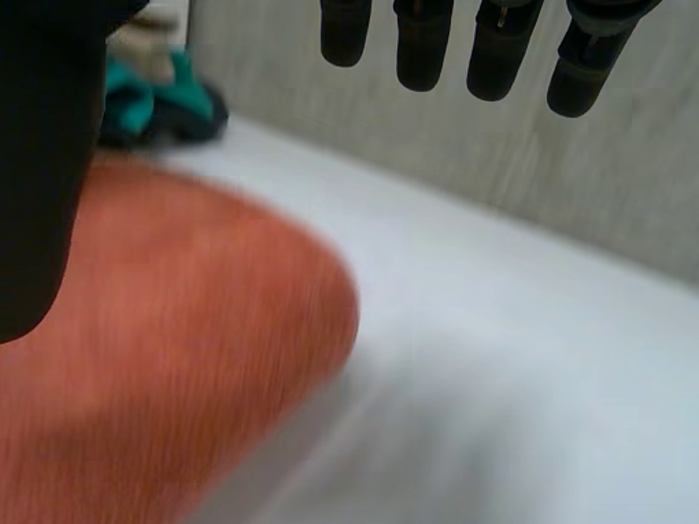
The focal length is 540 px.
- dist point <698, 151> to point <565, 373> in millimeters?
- Roughly 335 millimeters.
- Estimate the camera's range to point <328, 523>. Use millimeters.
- Roughly 188 millimeters.
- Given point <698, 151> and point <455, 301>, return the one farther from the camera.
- Point <698, 151>.
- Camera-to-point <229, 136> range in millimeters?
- Roughly 712 millimeters.
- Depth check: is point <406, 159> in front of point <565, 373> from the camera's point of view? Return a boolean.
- False
